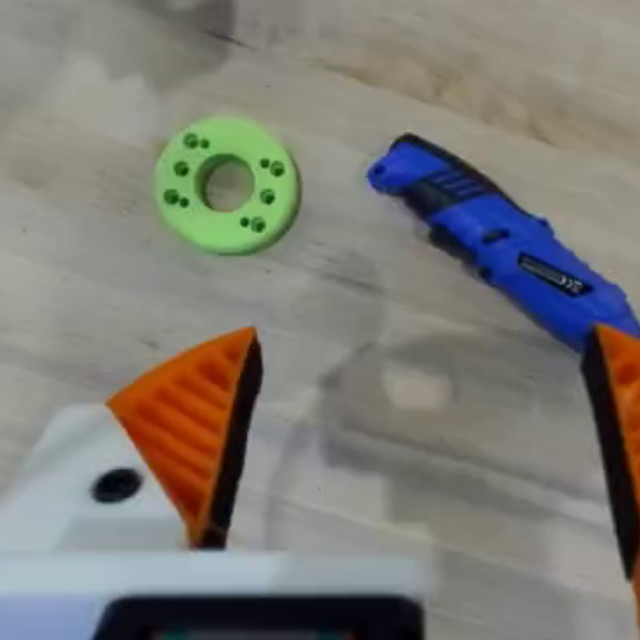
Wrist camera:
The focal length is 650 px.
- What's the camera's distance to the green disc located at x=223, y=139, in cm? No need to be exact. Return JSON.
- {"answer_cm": 42}
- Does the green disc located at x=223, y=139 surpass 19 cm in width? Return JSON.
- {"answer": false}
